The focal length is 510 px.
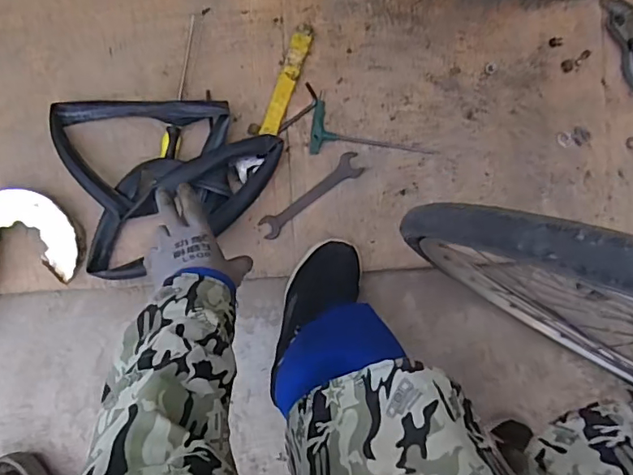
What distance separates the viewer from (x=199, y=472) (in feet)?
0.997

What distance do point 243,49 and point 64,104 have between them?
272mm

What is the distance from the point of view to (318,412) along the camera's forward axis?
42.3cm

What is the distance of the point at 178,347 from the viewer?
0.428 metres

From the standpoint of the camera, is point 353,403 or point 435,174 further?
point 435,174

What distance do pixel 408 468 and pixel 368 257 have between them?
1.482 feet

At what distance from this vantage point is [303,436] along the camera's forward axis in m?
0.424

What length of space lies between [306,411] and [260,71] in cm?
51.8

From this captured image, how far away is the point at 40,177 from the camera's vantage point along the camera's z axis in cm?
76.2

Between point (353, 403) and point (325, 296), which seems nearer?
point (353, 403)

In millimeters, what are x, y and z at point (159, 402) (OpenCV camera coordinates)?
(-110, 116, 349)

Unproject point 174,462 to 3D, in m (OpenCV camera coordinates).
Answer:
(-0.089, 0.141, 0.310)

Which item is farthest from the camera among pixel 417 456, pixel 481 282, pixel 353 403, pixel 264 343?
pixel 264 343

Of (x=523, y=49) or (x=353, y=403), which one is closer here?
(x=353, y=403)

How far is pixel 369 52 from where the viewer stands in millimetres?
758

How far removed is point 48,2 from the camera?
76.1cm

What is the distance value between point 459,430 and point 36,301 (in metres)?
0.681

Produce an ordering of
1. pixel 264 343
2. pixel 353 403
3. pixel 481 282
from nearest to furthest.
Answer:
pixel 353 403 → pixel 481 282 → pixel 264 343

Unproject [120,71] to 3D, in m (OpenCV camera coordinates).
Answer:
(-0.295, -0.249, 0.767)

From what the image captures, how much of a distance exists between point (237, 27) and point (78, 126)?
27.8 cm

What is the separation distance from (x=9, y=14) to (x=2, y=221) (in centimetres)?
31.2

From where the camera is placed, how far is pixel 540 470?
392 millimetres

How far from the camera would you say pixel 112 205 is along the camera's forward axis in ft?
2.384
